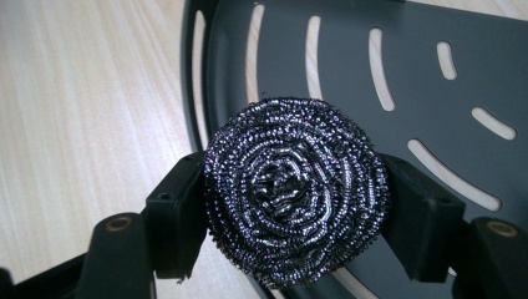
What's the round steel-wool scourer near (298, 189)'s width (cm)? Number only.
5.1
